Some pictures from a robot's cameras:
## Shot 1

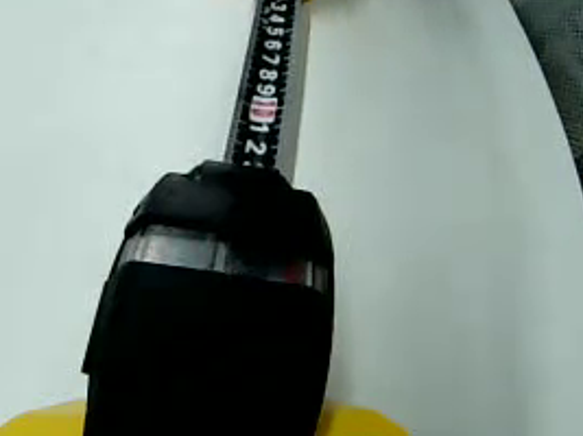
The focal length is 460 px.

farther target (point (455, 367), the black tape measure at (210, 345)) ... point (455, 367)
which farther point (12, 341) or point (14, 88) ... point (14, 88)
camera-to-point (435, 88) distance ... 0.231 metres
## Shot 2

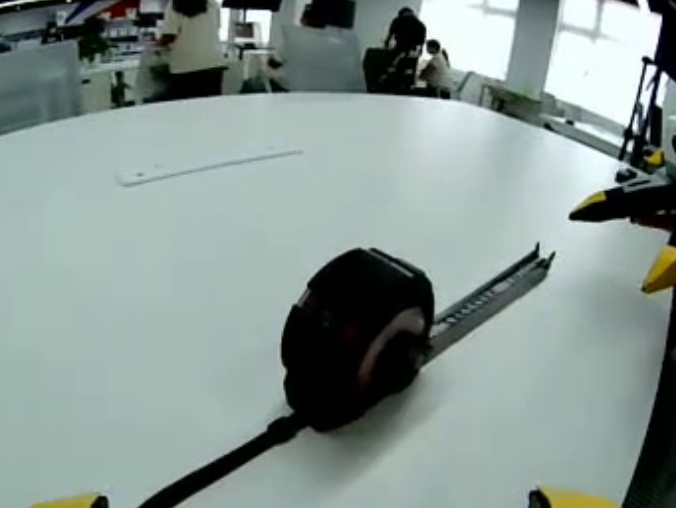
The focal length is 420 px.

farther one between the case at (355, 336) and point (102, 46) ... point (102, 46)
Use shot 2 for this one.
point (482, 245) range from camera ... 0.437 metres
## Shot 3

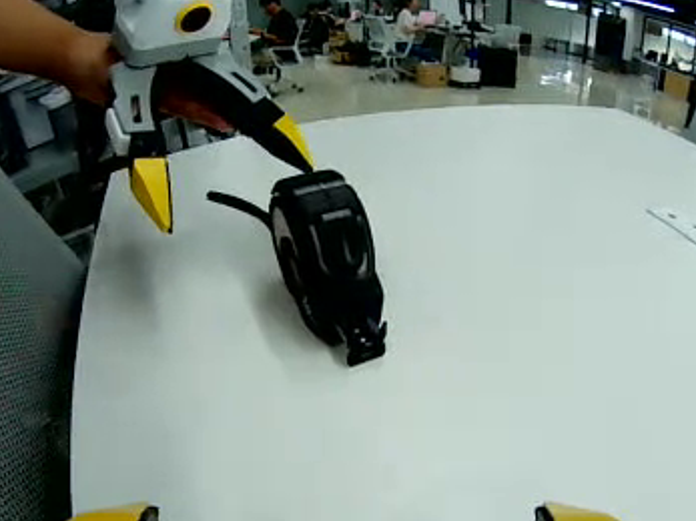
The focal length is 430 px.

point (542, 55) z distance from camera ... 5.136 metres
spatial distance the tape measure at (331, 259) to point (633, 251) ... 0.299 metres
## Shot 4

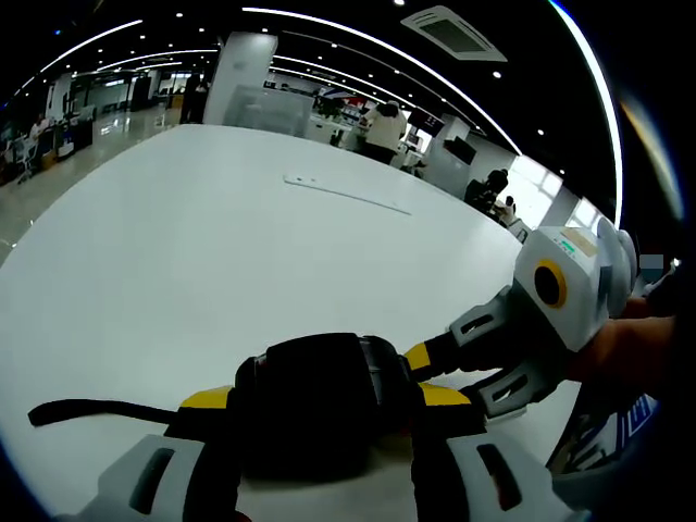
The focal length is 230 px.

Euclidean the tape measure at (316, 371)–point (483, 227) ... 1.008 metres
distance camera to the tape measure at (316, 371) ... 0.076 metres
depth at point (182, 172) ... 0.311 metres
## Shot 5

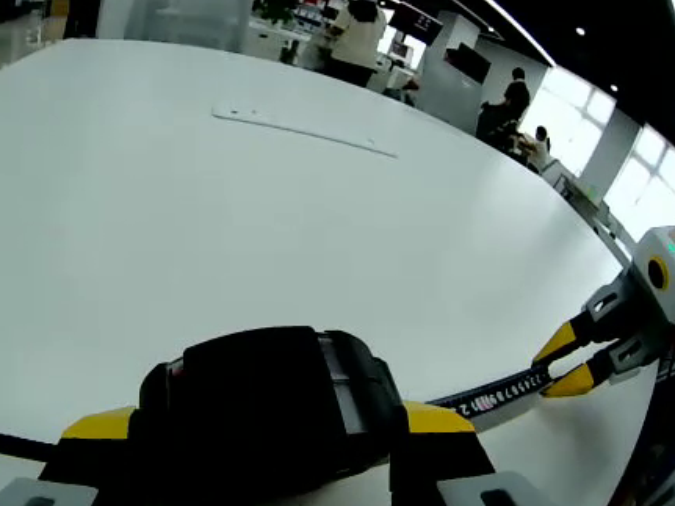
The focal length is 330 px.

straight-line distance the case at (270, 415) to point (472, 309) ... 0.259 metres
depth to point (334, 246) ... 0.273 metres
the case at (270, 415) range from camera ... 0.072 metres
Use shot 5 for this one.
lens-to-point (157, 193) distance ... 0.231 metres
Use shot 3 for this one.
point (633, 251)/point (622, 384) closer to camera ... point (622, 384)
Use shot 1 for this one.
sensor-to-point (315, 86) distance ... 0.219 metres
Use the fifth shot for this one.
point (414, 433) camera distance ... 0.086 metres
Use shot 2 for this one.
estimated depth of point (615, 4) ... 3.805 metres
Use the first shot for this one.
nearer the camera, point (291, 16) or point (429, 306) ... point (429, 306)
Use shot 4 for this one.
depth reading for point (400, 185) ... 0.712 metres
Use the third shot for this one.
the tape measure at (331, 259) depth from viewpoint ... 0.225 metres
